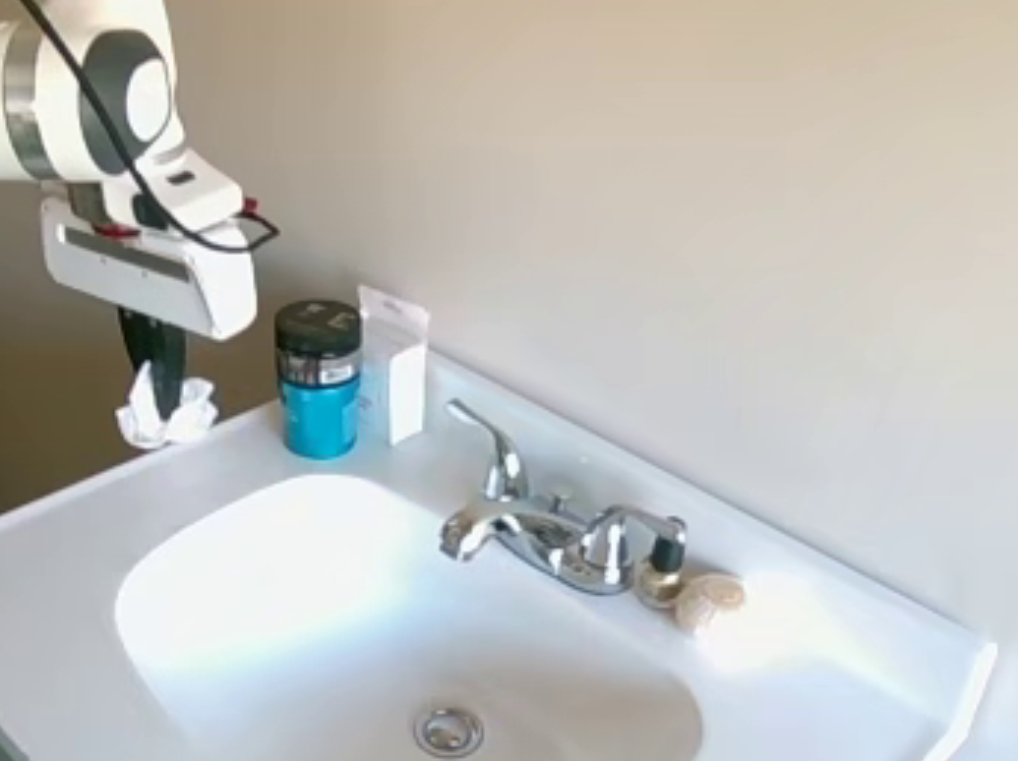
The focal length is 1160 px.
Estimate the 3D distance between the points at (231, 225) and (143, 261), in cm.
7.6
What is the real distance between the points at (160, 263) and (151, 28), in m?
0.158
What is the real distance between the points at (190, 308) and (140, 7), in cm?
19.9
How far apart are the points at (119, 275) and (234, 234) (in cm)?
10.9
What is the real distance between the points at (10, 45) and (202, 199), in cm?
15.8
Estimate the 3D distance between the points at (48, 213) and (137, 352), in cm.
12.3
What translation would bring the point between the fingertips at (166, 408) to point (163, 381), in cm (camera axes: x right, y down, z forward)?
0.5, -1.9, -3.3
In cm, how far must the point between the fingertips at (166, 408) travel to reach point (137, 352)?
5.4
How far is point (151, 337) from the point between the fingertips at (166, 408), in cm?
7.2
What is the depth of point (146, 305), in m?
0.861
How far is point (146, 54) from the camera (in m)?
0.706
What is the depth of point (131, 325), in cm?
89.8
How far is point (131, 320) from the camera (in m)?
0.895
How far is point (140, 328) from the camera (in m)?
0.893
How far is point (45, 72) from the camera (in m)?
0.672
